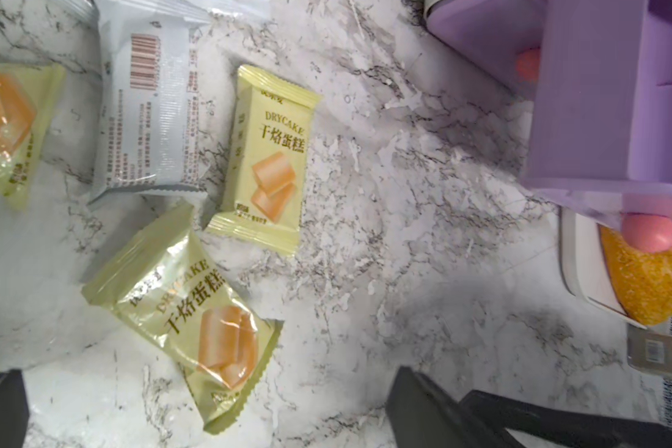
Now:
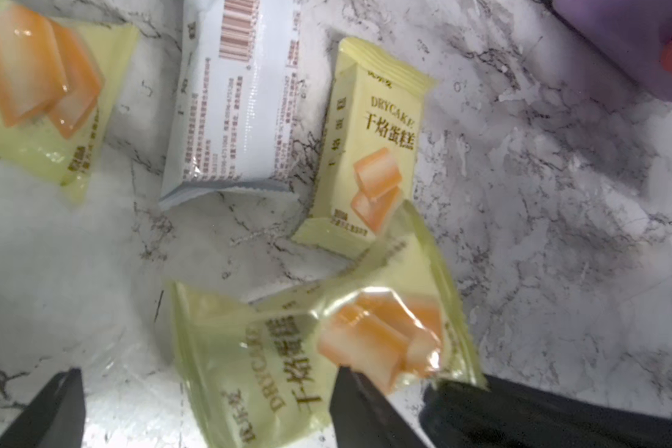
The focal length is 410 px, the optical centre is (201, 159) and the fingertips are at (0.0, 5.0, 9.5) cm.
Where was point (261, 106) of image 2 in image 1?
[169, 124]
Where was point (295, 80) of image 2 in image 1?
[197, 102]
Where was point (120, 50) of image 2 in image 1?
[49, 86]
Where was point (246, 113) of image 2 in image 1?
[156, 131]
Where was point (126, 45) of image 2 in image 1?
[54, 82]
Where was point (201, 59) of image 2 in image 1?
[115, 90]
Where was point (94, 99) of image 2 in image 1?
[29, 126]
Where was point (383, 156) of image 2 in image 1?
[277, 159]
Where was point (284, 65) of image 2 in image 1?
[185, 91]
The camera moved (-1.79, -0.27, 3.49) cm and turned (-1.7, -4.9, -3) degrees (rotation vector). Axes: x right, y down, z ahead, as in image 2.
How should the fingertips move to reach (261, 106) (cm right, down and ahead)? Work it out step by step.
Match in image 1: (169, 124)
Lens distortion: small
Without the rotation = (169, 124) rotated by (1.7, 4.9, 3) degrees = (206, 111)
Parallax in x = 206 − 261 = -55 px
Pixels from centre = 206 − 201 = 5 px
Depth = (focal length × move right − pixels from centre × move ahead) / parallax = (410 × (-1.79) − 5 × 3.49) / (-55) = (-733.9 − 17.45) / (-55) = -751.35 / (-55) = 13.7 cm
Right of the camera = (x − centre x) × depth / focal length = (261 − 201) × 13.7 / 410 = 2.0 cm
Down from the camera = (y − centre y) × depth / focal length = (106 − 159) × 13.7 / 410 = -1.8 cm
From the fingertips = (right, down, depth) − fingertips = (2.0, -1.8, 13.7) − (0.0, 5.0, 9.5) = (2.0, -6.8, 4.2) cm
Is that point where the fingertips would close? no
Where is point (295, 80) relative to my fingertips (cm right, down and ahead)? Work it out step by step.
Match in image 1: (197, 102)
Lens distortion: small
Without the rotation = (197, 102) rotated by (1.7, 4.9, 3) degrees = (236, 90)
Parallax in x = 236 − 295 = -59 px
Pixels from centre = 236 − 201 = 35 px
Depth = (focal length × move right − pixels from centre × move ahead) / parallax = (410 × (-1.79) − 35 × 3.49) / (-59) = (-733.9 − 122.15) / (-59) = -856.05 / (-59) = 14.5 cm
Right of the camera ≈ 3.3 cm
Down from the camera ≈ -2.6 cm
From the fingertips = (right, down, depth) − fingertips = (3.3, -2.6, 14.5) − (0.0, 5.0, 9.5) = (3.3, -7.6, 5.0) cm
Is that point where the fingertips would close? no
